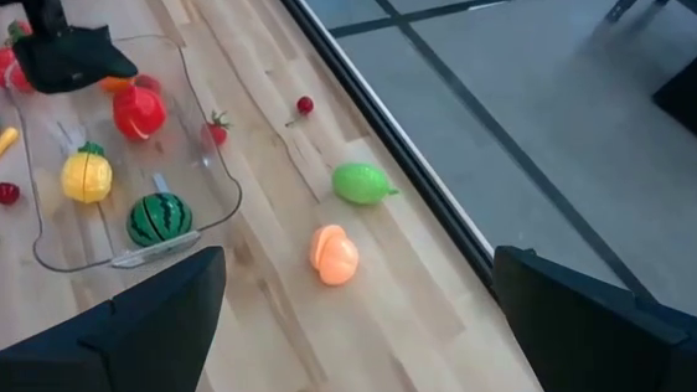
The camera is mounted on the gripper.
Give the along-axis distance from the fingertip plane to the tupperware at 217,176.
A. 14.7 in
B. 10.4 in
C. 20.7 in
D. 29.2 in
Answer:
A
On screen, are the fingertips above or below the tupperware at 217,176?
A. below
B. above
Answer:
A
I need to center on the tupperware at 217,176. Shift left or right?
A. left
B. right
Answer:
A
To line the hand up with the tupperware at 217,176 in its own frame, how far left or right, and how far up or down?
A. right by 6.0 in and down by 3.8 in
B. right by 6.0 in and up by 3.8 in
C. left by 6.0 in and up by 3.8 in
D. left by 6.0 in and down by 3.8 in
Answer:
D
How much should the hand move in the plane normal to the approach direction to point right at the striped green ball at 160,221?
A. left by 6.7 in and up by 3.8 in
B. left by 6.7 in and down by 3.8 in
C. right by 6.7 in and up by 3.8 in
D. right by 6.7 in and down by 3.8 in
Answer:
B
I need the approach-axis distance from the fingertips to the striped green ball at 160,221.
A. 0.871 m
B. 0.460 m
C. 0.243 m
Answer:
C
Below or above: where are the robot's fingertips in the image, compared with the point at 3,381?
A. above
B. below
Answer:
A
